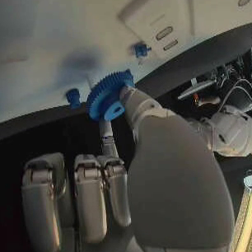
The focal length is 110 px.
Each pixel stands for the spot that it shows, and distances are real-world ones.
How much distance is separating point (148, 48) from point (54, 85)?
13.3 centimetres

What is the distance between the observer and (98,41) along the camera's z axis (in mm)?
106

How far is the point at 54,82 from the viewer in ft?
0.407

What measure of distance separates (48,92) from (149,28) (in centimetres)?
14.4

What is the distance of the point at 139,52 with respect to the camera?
140 mm

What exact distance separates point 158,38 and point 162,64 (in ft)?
0.383

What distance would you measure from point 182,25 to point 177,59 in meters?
0.131

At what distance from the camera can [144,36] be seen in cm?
11.4

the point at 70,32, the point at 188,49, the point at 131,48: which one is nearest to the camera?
the point at 70,32

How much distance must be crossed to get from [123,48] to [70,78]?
0.077 m

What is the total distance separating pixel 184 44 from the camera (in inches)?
6.26

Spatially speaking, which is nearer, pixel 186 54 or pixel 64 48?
pixel 64 48

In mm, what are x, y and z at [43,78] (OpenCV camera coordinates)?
(-95, -46, 106)

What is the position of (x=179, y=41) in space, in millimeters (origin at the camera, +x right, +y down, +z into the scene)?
(80, -110, 146)

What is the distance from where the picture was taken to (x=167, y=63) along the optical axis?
0.232 meters

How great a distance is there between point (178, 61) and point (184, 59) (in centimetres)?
1.6

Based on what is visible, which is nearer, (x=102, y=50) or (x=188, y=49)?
(x=102, y=50)

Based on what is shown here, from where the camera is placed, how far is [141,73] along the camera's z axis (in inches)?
9.40

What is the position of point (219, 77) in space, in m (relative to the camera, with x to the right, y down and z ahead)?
(1.098, -0.516, 0.997)

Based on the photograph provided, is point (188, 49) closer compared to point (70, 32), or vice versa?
point (70, 32)

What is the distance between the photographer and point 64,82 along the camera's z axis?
0.457ft

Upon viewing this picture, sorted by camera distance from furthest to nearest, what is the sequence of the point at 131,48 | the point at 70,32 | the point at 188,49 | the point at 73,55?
the point at 188,49, the point at 131,48, the point at 73,55, the point at 70,32

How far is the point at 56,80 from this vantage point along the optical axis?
0.124 metres
